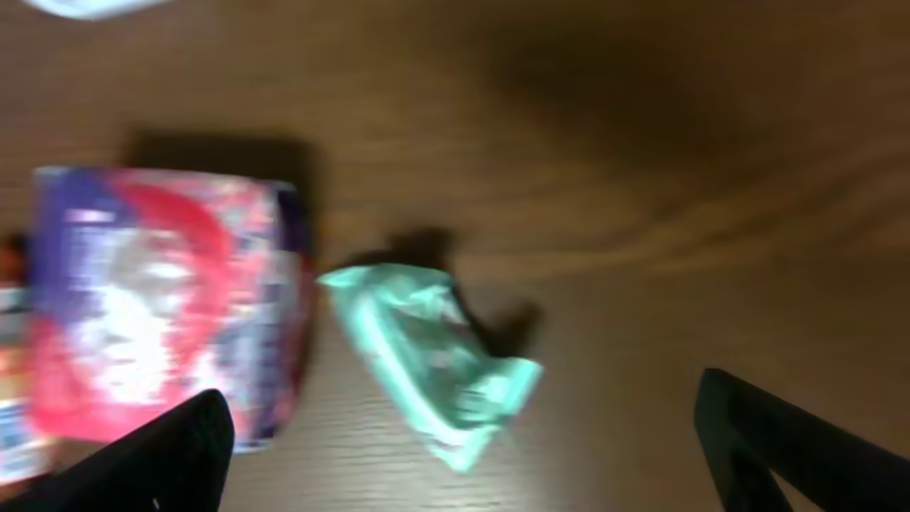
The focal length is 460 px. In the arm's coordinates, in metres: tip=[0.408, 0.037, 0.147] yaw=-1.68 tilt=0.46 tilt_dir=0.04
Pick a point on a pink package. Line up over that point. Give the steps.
Pink package: pixel (172, 262)
Spot straight below the gripper: (473, 328)
Gap right in the picture ≈ -0.132 m
Gap up in the picture ≈ 0.034 m
Picture right, in the arm's axes = (cos(yaw), sin(yaw)) = (cos(-1.68), sin(-1.68)) = (-0.109, -0.994)
Picture up, in the arm's axes = (-sin(yaw), cos(yaw)) = (0.994, -0.109)
Move = gap right × picture right + gap up × picture up = -0.132 × (-0.109, -0.994) + 0.034 × (0.994, -0.109) = (0.048, 0.128) m
Target = tip + move = (0.408, 0.037) + (0.048, 0.128) = (0.456, 0.165) m
Distance to move = √(0.048² + 0.128²) = 0.137 m
Lined up before moving (within 0.02 m)? 0.137 ≥ 0.02, so no
